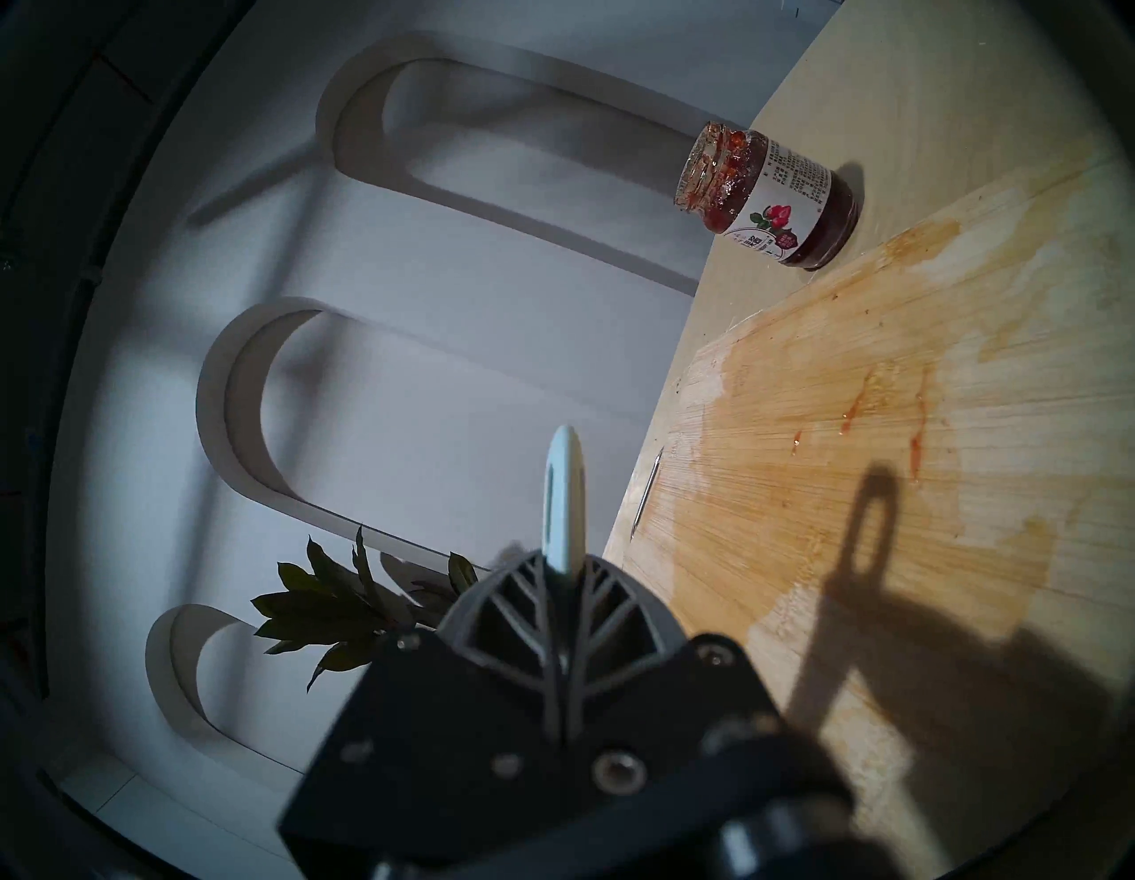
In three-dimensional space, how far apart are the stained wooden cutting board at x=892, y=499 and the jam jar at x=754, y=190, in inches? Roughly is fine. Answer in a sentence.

The jam jar at x=754, y=190 lies at a distance from the stained wooden cutting board at x=892, y=499 of about 7 inches.

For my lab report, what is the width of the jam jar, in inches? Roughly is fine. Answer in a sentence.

The physical width of the jam jar comes out to 2 inches.

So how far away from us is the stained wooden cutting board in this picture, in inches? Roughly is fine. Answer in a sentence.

The camera is separated from the stained wooden cutting board by 4 inches.

